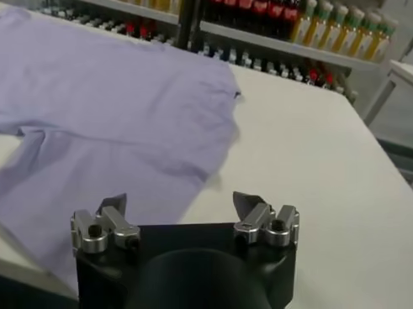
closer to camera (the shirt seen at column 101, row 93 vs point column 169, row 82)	the shirt seen at column 101, row 93
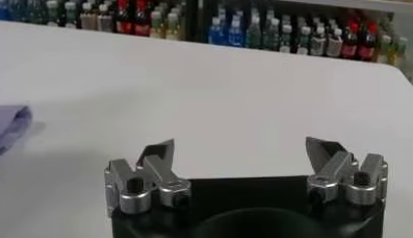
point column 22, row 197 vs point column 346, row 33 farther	point column 346, row 33
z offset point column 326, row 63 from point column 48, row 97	12 cm
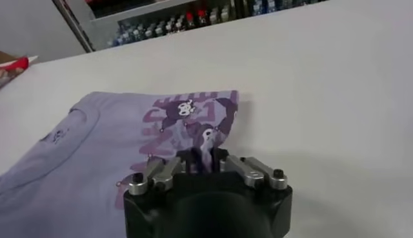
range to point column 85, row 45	200 cm
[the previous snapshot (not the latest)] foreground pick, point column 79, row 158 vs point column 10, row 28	point column 79, row 158
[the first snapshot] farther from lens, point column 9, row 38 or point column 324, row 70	point column 324, row 70
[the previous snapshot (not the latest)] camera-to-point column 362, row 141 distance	42 cm
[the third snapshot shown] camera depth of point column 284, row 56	33 cm
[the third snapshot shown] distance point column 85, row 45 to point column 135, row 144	217 cm
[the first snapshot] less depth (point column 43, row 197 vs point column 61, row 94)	point column 43, row 197
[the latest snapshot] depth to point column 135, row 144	27 cm
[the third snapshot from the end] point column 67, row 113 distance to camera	35 cm
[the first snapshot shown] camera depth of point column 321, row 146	44 cm
